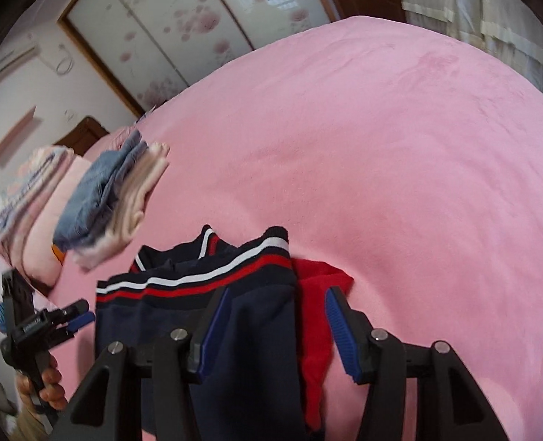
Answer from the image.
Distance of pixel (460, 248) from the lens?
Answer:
11.6 centimetres
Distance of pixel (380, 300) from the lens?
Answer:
13.3 centimetres
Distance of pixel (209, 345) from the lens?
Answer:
7.3 centimetres
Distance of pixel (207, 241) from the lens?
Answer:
22.0 centimetres
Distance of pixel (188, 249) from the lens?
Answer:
23.9 centimetres
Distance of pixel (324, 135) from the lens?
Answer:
25.5 centimetres
